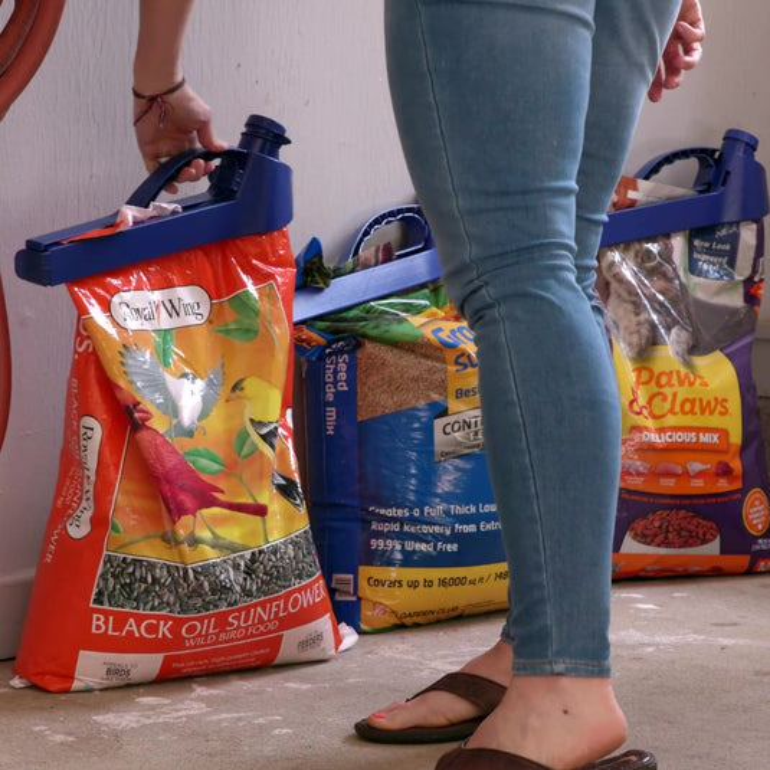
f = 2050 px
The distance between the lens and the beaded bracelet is 2.6 meters.
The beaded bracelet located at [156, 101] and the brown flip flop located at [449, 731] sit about 0.9 meters from each other.
